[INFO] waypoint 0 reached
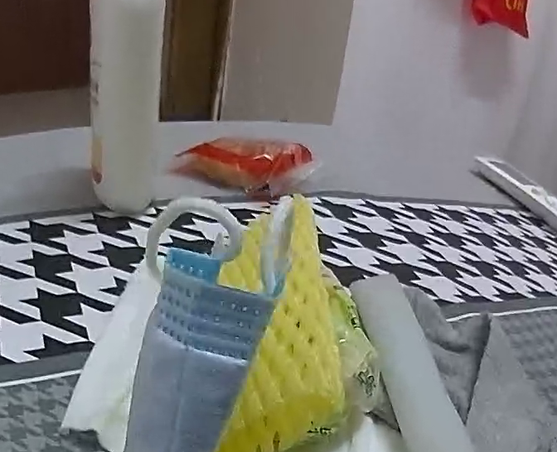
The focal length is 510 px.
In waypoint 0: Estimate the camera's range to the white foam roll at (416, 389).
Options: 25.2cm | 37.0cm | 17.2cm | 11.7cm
17.2cm
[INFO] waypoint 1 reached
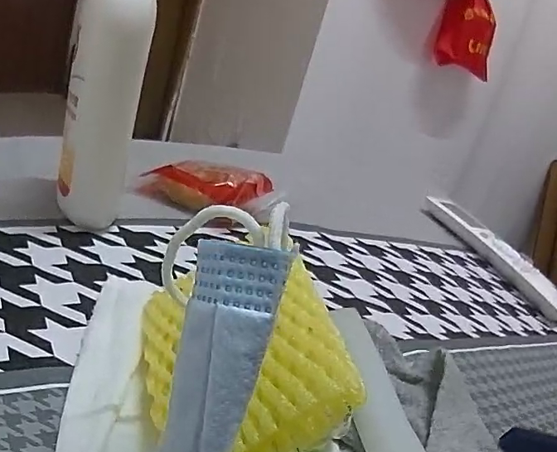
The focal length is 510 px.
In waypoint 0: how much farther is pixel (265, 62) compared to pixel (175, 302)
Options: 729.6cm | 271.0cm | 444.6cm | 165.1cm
165.1cm
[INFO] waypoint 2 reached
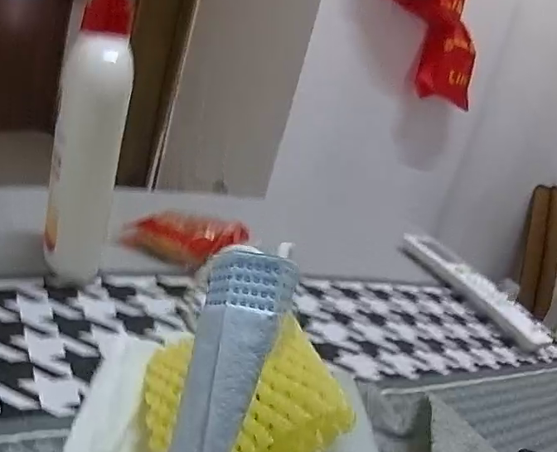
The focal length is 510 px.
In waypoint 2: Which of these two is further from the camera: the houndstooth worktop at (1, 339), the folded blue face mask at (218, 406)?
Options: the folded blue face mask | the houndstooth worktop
the houndstooth worktop
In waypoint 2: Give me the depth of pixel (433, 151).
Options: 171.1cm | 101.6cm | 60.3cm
171.1cm
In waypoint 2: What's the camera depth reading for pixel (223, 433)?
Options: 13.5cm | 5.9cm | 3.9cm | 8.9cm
8.9cm
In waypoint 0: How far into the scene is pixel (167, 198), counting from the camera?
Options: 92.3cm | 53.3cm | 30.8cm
30.8cm
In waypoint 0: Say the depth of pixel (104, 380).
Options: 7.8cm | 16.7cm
16.7cm
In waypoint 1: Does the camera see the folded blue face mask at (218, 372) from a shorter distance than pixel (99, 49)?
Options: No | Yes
Yes
